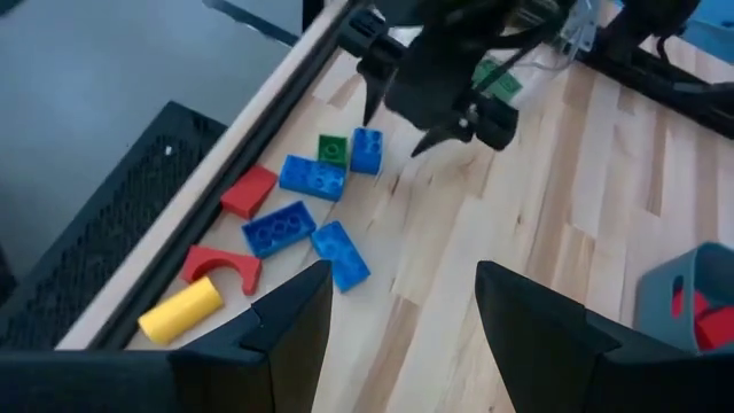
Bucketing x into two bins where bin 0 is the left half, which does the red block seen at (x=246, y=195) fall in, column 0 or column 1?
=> column 0
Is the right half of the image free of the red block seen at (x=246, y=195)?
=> yes
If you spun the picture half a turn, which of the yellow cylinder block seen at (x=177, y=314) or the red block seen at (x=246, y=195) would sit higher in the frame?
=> the yellow cylinder block
